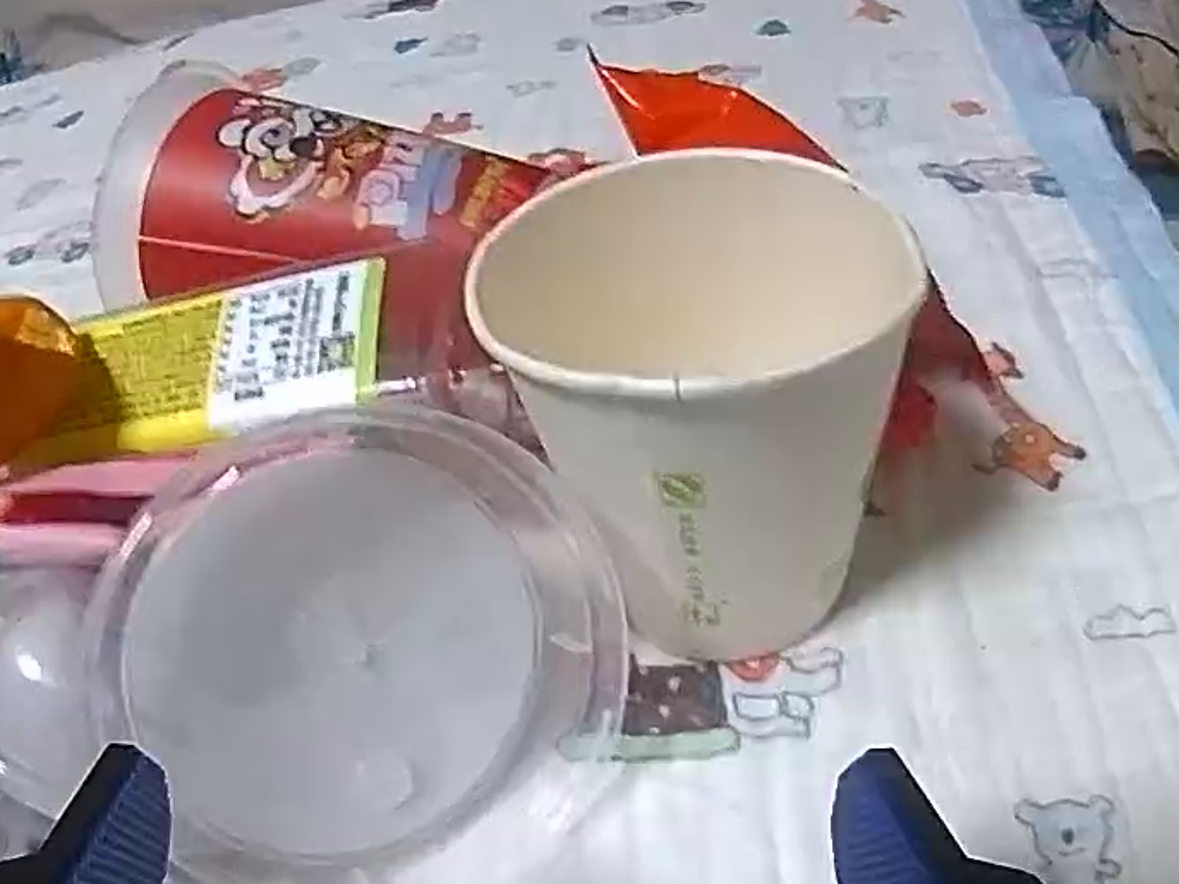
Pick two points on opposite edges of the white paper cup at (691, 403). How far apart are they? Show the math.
Physical span ≈ 6.9 cm
Edges: (559, 475), (926, 276)
Apparent span = sqrt((926 - 559)^2 + (475 - 276)^2) = 417 px
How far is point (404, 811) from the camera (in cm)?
19.1
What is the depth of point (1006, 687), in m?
0.191
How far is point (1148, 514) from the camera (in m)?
0.210
